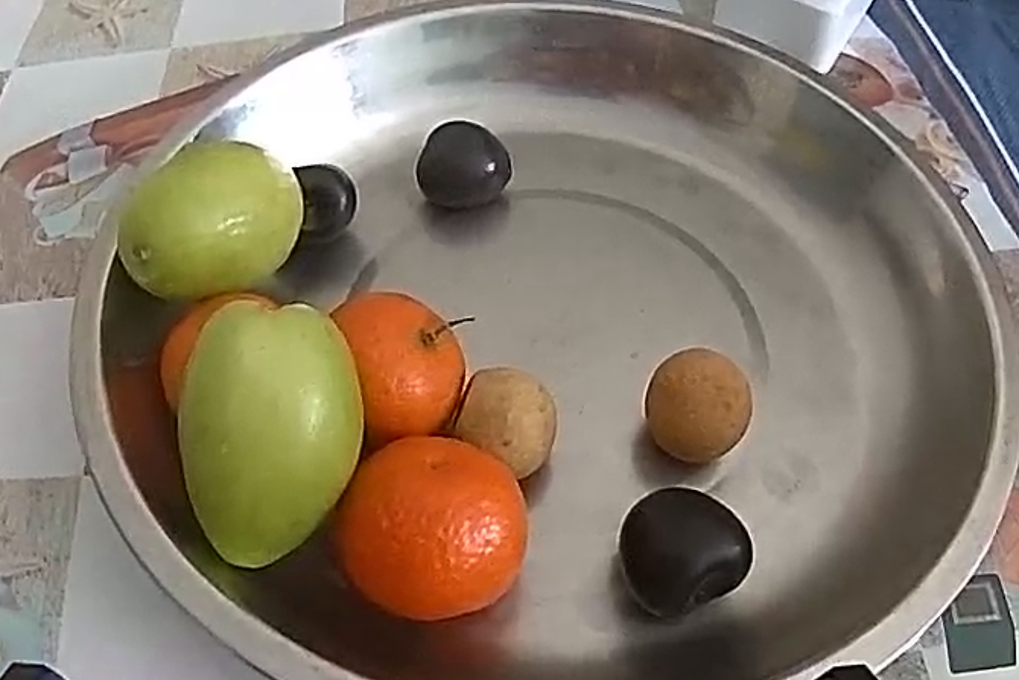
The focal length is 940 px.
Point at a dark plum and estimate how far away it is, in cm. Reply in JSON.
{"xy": [466, 163], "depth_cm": 25.7}
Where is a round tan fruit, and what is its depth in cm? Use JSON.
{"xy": [508, 409], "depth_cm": 20.5}
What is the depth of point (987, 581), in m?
0.195
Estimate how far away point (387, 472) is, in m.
0.185
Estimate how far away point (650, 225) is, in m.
0.263
